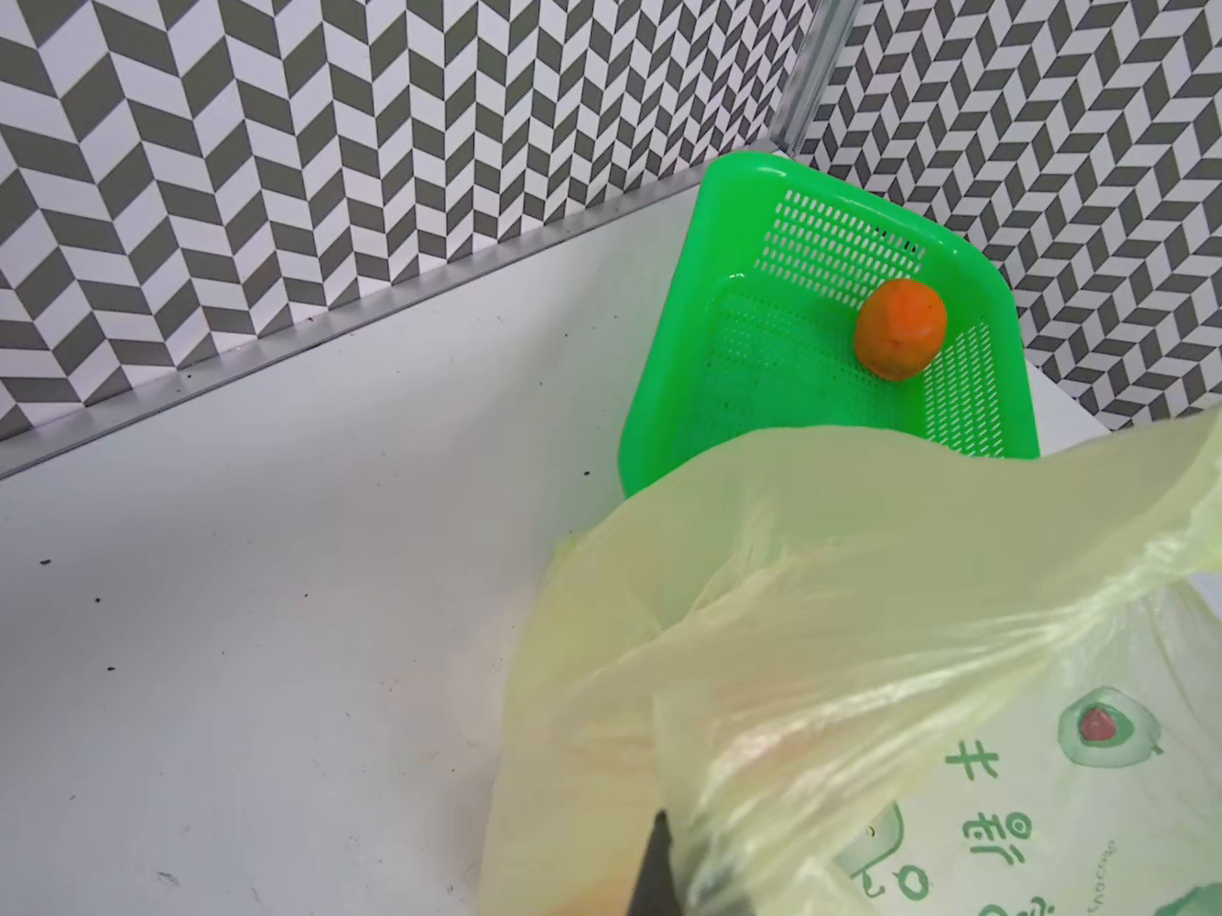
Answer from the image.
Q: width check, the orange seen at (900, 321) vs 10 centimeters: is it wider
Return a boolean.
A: False
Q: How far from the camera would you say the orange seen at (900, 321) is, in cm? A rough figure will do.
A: 53 centimeters.
